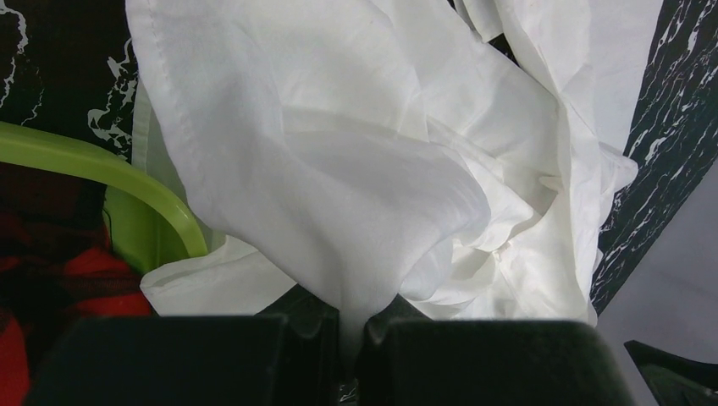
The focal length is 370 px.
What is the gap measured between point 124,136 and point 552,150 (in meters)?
0.335

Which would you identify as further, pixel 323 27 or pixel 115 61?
pixel 323 27

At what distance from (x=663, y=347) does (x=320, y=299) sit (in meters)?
0.853

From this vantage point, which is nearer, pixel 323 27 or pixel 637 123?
pixel 323 27

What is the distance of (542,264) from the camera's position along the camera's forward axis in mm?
399

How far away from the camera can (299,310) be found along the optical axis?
8.1 centimetres

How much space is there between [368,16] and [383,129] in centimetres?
6.8

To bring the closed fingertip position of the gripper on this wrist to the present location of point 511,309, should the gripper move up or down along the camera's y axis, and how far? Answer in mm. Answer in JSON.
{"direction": "down", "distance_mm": 100}

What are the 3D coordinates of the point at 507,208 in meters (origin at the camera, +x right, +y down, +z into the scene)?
(0.138, 0.002, 0.324)

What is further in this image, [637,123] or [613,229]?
[613,229]

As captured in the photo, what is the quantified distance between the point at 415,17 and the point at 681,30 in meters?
0.358

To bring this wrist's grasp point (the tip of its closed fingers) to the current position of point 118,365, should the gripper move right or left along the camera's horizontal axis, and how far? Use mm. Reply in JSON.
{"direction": "left", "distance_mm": 18}

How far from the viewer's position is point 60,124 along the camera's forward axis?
0.187m

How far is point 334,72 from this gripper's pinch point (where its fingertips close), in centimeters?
12.4

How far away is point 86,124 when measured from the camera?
192 mm

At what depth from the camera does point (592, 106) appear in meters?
0.353

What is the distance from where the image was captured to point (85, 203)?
0.627 ft

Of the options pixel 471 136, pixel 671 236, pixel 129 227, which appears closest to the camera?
pixel 129 227

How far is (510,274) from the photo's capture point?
398 mm

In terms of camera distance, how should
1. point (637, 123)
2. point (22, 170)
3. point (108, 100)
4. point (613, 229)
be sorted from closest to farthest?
point (22, 170), point (108, 100), point (637, 123), point (613, 229)

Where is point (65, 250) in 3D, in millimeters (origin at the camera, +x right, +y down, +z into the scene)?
(-157, 24, 198)

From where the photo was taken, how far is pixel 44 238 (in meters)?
0.192

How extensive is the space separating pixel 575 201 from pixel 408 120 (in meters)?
0.210

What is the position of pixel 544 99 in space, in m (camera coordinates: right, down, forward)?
(0.161, -0.090, 0.305)

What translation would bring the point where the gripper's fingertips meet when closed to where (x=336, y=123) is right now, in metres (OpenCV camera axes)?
(-0.008, -0.071, 0.083)

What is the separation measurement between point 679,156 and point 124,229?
714 millimetres

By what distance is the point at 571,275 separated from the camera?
0.400 m
